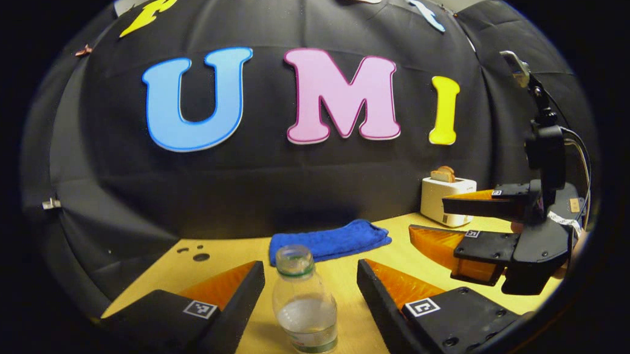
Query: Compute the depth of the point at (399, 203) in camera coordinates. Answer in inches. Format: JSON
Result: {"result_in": 26.5}
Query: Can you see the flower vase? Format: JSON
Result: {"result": false}
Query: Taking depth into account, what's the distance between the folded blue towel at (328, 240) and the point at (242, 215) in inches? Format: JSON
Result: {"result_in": 10.4}
